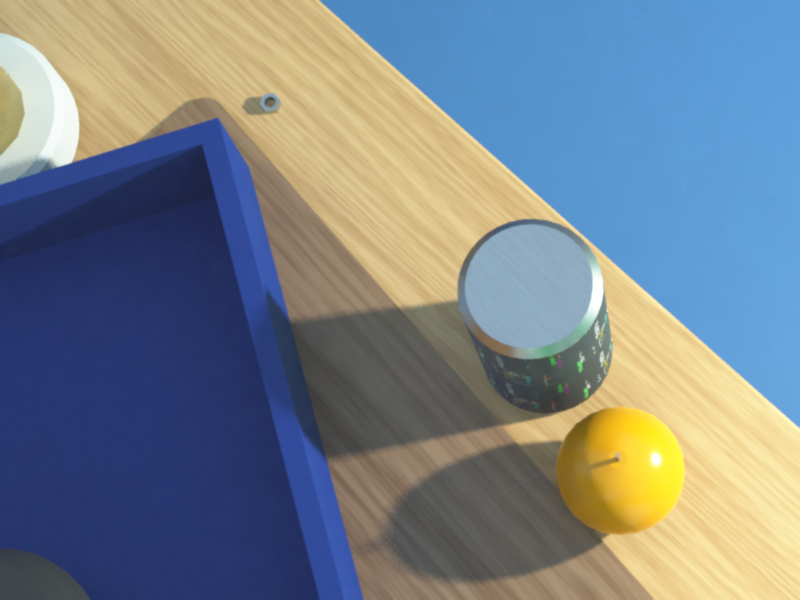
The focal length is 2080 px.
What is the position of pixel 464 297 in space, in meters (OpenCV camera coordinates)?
(0.029, -0.001, 0.938)

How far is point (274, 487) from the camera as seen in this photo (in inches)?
41.20

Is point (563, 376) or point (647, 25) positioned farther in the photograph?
point (647, 25)

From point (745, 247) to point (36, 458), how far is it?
2.637 ft

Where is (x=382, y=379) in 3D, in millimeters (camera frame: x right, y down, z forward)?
(-9, 40, 1057)

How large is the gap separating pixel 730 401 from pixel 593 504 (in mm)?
102

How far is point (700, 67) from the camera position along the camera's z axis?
175.4 centimetres

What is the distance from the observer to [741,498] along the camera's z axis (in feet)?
3.34

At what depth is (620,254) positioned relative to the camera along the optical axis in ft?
5.64

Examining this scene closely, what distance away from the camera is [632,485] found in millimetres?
970

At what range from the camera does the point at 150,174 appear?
1.04 m

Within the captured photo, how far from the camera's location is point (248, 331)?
107.0 centimetres

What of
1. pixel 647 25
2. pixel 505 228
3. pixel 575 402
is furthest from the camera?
pixel 647 25

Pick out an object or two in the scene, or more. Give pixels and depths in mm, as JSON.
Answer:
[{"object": "nut", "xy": [274, 107], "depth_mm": 1102}]

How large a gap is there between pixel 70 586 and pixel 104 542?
7.7 centimetres

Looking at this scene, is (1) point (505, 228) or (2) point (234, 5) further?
(2) point (234, 5)

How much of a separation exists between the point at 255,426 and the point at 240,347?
0.140 ft

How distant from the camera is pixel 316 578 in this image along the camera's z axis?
95.8 centimetres
